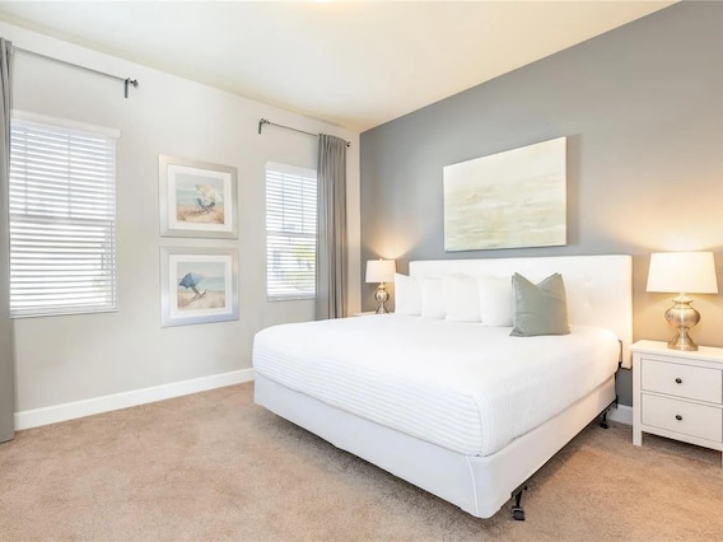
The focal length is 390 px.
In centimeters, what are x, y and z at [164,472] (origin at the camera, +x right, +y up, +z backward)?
(-108, -111, -212)

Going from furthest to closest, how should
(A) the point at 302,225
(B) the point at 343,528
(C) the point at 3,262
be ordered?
(A) the point at 302,225 > (C) the point at 3,262 > (B) the point at 343,528

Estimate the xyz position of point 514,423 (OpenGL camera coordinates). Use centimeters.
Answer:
(64, -63, -161)

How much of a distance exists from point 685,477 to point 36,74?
483cm

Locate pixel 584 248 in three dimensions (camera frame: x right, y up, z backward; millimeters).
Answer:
(1724, 171, -3014)

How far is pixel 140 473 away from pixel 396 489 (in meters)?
1.39

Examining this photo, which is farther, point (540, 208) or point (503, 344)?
point (540, 208)

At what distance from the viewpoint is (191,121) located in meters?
3.55

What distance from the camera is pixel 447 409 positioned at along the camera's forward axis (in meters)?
1.56

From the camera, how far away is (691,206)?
2543mm

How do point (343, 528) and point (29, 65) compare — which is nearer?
point (343, 528)

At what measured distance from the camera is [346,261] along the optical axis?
15.3 ft

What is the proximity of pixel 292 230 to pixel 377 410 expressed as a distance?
2.81 meters

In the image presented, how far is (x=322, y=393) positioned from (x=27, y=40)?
3.24 m

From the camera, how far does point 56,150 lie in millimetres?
2870

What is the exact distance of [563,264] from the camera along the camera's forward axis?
9.95 ft

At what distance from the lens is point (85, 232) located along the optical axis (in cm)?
299

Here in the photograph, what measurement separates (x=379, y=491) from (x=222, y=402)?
6.04 ft

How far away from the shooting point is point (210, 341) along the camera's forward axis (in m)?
3.68

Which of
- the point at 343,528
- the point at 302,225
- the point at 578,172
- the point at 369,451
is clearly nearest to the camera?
the point at 343,528

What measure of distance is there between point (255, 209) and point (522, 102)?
8.78 ft

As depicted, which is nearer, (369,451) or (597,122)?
(369,451)

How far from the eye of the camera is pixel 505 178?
3417mm
